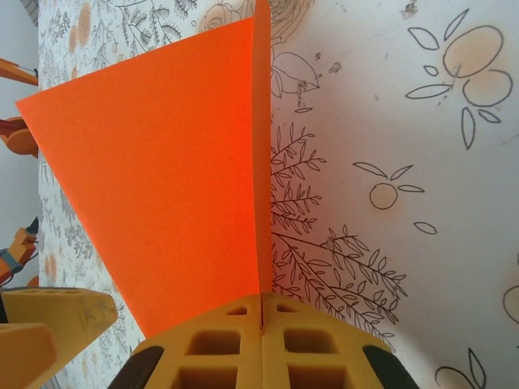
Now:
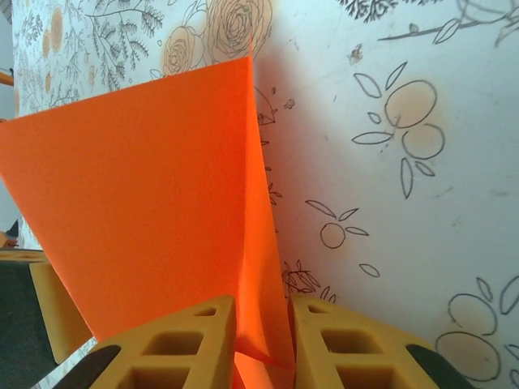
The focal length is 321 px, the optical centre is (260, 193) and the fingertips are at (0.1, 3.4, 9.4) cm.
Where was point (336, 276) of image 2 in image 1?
[387, 238]
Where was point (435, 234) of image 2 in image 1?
[502, 183]
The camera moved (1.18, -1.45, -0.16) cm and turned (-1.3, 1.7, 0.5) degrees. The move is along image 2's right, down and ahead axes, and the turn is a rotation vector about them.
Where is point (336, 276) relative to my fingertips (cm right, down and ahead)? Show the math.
Match in image 1: (387, 238)
Lens distortion: small
Without the rotation = (387, 238) rotated by (1.3, -1.7, -0.5) degrees = (376, 229)
Shift in y = 229 − 276 = -47 px
Pixels from centre = 229 − 193 = 36 px
Depth = (focal length × move down − pixels from centre × move ahead) ÷ shift = (321 × (-1.45) − 36 × (-0.16)) ÷ (-47) = (-465.45 − (-5.76)) ÷ (-47) = -459.69 ÷ (-47) = 9.8 cm
Right of the camera = (x − centre x) × depth ÷ focal length = (336 − 260) × 9.8 ÷ 321 = 2.3 cm
Down from the camera = (y − centre y) × depth ÷ focal length = (276 − 193) × 9.8 ÷ 321 = 2.5 cm
Offset = (right, down, depth) − fingertips = (2.3, 2.5, 9.8) − (0.1, 3.4, 9.4) = (2.2, -0.9, 0.4) cm
Would the fingertips close on that exact spot? maybe
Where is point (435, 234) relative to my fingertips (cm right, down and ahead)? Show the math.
Match in image 1: (502, 183)
Lens distortion: small
Without the rotation = (502, 183) rotated by (1.3, -1.7, -0.5) degrees = (487, 174)
Shift in y = 174 − 234 = -60 px
Pixels from centre = 174 − 193 = -19 px
Depth = (focal length × move down − pixels from centre × move ahead) ÷ shift = (321 × (-1.45) − (-19) × (-0.16)) ÷ (-60) = (-465.45 − 3.04) ÷ (-60) = -468.49 ÷ (-60) = 7.8 cm
Right of the camera = (x − centre x) × depth ÷ focal length = (435 − 260) × 7.8 ÷ 321 = 4.3 cm
Down from the camera = (y − centre y) × depth ÷ focal length = (234 − 193) × 7.8 ÷ 321 = 1.0 cm
Offset = (right, down, depth) − fingertips = (4.3, 1.0, 7.8) − (0.1, 3.4, 9.4) = (4.2, -2.4, -1.6) cm
Would the fingertips close on that exact spot? no
